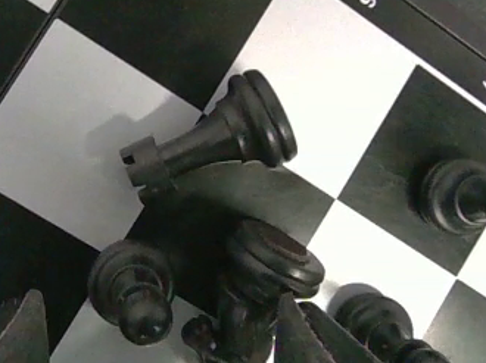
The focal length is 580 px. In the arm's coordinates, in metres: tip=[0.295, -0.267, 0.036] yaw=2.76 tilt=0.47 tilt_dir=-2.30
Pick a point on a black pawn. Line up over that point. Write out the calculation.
Black pawn: at (130, 278)
Where the gripper would land: (163, 330)
Gap right in the picture ~ -0.006 m
Gap up in the picture ~ 0.009 m
Picture right, in the arm's axes = (cos(yaw), sin(yaw)) = (cos(2.76), sin(2.76)) = (-0.928, 0.372)
Picture up, in the arm's axes = (-sin(yaw), cos(yaw)) = (-0.372, -0.928)
Move = gap right * picture right + gap up * picture up = -0.006 * (-0.928, 0.372) + 0.009 * (-0.372, -0.928) = (0.002, -0.011) m
New position = tip + move = (0.295, -0.267) + (0.002, -0.011) = (0.297, -0.278) m
Distance to move = sqrt(0.002**2 + (-0.011)**2) = 0.011 m
Lined up before moving (within 0.02 m)? 0.011 < 0.02, so yes
